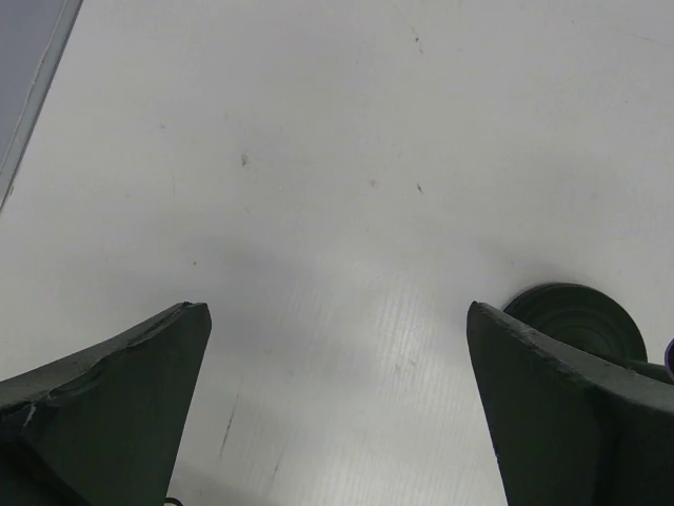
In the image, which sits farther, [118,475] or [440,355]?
[440,355]

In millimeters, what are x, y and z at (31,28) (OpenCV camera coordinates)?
(-210, -154, 313)

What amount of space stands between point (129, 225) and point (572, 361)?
0.28m

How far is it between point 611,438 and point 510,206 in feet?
0.86

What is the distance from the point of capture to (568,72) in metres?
0.33

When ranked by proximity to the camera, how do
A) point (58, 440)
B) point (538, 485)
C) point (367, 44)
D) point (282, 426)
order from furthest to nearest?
point (367, 44), point (282, 426), point (538, 485), point (58, 440)

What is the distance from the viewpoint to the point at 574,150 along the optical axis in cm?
31.9

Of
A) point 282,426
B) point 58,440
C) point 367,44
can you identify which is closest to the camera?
point 58,440

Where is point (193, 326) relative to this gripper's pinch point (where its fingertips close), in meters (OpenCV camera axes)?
(-0.043, 0.002, -0.010)

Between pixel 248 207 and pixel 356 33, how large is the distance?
0.15m

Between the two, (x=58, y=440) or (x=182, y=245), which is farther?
(x=182, y=245)

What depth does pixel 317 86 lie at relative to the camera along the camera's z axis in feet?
1.04

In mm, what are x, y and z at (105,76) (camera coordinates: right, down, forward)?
(-159, -121, 314)

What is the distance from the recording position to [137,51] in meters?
0.32

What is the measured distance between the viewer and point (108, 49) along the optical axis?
12.45 inches

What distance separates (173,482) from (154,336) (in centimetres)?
22.0

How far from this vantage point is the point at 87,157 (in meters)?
0.31

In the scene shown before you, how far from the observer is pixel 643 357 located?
0.29 metres

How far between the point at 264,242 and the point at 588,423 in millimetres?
247

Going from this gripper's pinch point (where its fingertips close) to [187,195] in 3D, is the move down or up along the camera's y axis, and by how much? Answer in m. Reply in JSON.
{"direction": "up", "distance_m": 0.058}

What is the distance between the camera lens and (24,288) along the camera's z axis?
292mm

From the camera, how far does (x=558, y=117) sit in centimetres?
32.2

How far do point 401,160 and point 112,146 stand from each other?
0.20 metres

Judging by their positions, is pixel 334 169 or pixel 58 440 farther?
pixel 334 169

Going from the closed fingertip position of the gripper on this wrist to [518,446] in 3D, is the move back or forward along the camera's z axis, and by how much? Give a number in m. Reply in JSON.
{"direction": "back", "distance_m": 0.044}

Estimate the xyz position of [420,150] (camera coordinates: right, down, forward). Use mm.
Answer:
(58, -71, 315)

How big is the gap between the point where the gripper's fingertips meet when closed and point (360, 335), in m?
0.15
